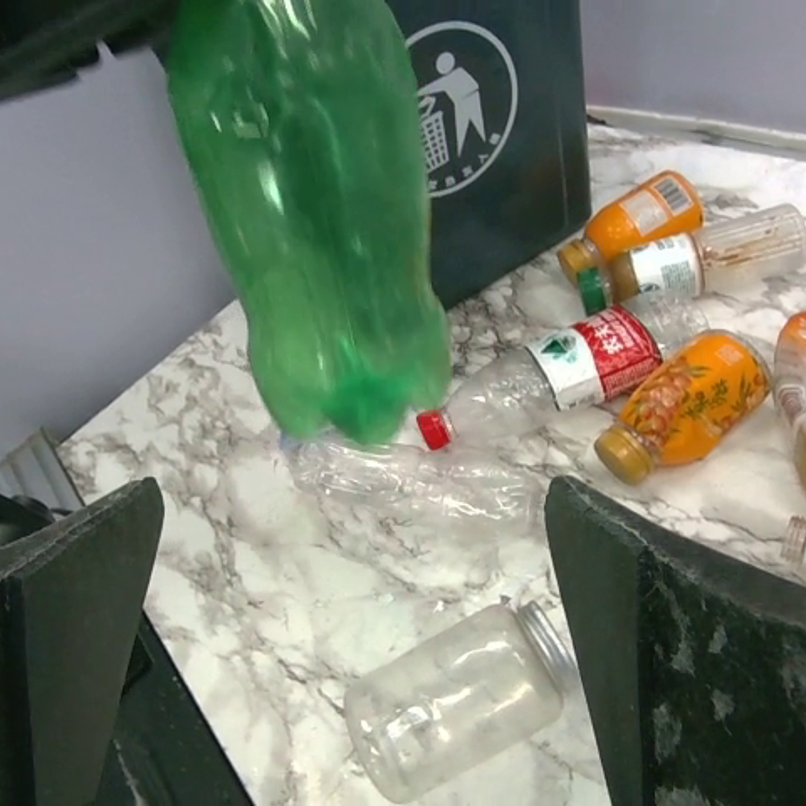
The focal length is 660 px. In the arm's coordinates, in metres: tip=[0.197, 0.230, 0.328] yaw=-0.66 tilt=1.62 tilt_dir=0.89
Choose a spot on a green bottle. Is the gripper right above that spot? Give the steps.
Green bottle: at (294, 104)
Spot straight below the gripper: (562, 803)
Offset right in the picture ≈ 0.011 m, ignoring height (the point only appears left of the landing spot because of the viewpoint)
Offset up in the picture ≈ 0.058 m
Picture right, in the arm's axes = (cos(yaw), sin(yaw)) = (cos(-0.66), sin(-0.66)) = (0.790, -0.613)
Picture up, in the arm's axes = (-sin(yaw), cos(yaw)) = (0.613, 0.790)
Move = offset right × picture right + offset up × picture up = 0.011 × (0.790, -0.613) + 0.058 × (0.613, 0.790) = (0.044, 0.039) m
Target = tip + move = (0.197, 0.230) + (0.044, 0.039) = (0.241, 0.269) m
Length of the move = √(0.044² + 0.039²) = 0.059 m
Lined up (within 0.02 m)? 0.059 ≥ 0.02, so no
